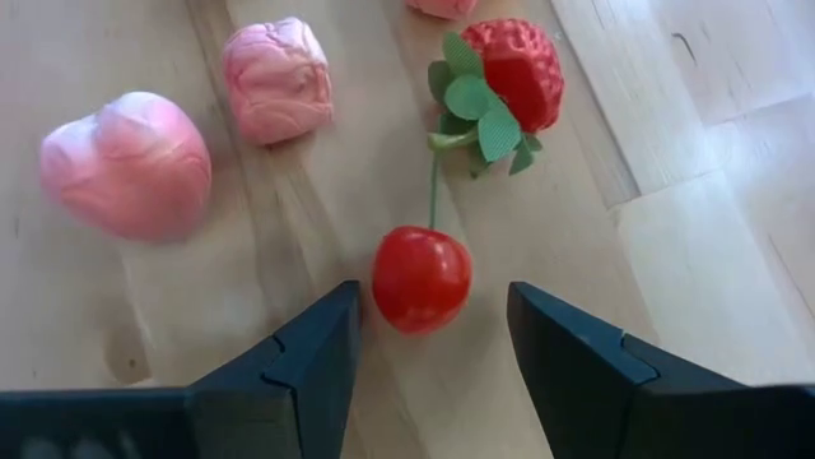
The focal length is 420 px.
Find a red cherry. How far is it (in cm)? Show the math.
Position in the image: (423, 267)
Endpoints: (422, 227), (422, 333)
Size in the image = 333 − 227 = 106 px
Physical size ≈ 2.5 cm
Depth = focal length × physical size / size in the image = 420 × 2.5 / 106 = 9.9 cm
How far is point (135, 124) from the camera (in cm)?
8.5
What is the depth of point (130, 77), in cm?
11.4
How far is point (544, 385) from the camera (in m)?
0.087
